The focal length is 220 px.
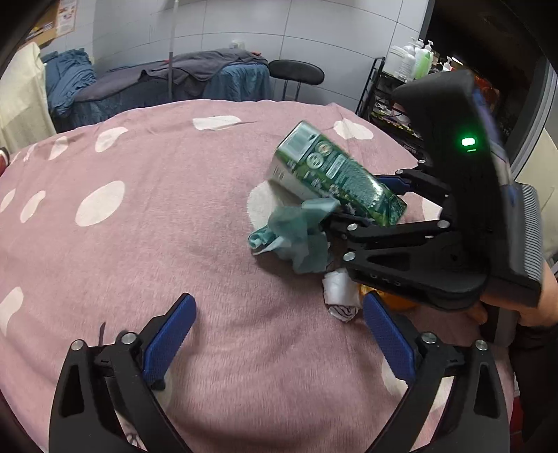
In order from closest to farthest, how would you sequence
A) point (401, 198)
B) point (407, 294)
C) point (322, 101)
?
point (407, 294)
point (401, 198)
point (322, 101)

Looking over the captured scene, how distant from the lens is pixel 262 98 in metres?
0.987

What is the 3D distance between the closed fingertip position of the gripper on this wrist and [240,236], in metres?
0.058

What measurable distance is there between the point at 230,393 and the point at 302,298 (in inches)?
3.66

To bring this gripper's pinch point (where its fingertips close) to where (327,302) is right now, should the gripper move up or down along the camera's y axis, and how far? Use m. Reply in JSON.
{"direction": "down", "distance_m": 0.020}

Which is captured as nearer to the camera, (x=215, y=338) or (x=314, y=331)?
(x=215, y=338)

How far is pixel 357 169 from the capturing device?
0.165 m

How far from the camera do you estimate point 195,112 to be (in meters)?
0.284

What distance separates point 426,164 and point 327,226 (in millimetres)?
112

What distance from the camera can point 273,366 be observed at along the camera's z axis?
0.357 ft

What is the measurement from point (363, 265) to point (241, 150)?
0.180 m

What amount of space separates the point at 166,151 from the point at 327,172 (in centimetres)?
18.9

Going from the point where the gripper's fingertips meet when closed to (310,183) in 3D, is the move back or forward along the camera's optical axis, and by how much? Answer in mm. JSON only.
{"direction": "forward", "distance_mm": 27}

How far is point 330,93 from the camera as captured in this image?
1.059m

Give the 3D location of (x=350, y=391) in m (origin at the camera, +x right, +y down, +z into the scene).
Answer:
(0.043, 0.097, 0.100)

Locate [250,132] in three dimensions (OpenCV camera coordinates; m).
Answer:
(-0.038, -0.127, 0.246)

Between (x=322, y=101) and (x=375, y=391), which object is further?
(x=322, y=101)

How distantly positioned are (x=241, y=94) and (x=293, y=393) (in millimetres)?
1016

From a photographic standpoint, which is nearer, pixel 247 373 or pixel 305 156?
pixel 247 373

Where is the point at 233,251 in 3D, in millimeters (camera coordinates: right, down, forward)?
(-35, 13, 158)

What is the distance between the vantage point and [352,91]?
1.008 meters

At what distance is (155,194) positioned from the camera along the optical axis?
0.177 meters

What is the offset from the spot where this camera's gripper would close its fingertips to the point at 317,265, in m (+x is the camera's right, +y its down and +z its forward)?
(0.029, -0.010, 0.036)

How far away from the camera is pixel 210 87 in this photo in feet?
2.107

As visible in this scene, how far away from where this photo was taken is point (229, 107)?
308mm

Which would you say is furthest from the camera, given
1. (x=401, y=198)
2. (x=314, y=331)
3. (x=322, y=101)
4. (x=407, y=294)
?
(x=322, y=101)

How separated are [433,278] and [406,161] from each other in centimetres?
24.4
